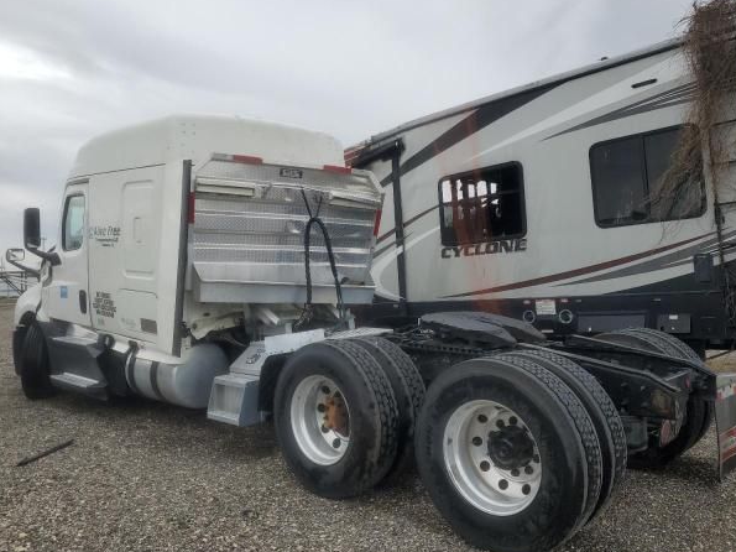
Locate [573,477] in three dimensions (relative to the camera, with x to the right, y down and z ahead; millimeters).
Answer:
(911, 891, 2872)

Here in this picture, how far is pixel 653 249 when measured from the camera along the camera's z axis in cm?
598

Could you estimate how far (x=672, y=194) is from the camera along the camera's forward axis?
587 cm

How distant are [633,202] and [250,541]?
15.2 ft

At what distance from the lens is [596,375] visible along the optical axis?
11.8 feet

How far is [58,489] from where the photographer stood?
4264mm

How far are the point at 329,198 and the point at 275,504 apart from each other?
2.74 m

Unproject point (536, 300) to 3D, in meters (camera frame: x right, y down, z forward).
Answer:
(1.76, 0.25, 6.75)

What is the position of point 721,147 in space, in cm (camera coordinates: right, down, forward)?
(307, -111, 557)

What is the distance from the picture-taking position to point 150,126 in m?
5.53

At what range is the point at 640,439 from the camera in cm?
349

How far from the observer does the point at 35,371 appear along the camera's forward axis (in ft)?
22.9

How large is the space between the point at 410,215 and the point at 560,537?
17.3 feet

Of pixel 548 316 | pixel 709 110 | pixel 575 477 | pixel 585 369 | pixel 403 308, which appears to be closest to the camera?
pixel 575 477

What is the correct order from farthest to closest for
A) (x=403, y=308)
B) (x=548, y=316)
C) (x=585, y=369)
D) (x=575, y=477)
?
1. (x=403, y=308)
2. (x=548, y=316)
3. (x=585, y=369)
4. (x=575, y=477)

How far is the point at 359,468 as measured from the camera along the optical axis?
3785 mm

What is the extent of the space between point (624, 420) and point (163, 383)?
361 cm

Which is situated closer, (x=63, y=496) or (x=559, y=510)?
(x=559, y=510)

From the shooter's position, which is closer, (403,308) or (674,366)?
(674,366)

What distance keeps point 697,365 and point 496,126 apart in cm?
399

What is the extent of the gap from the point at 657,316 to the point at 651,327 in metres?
0.12

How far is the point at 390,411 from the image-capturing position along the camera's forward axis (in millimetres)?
3803

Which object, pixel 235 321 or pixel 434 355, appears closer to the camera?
pixel 434 355
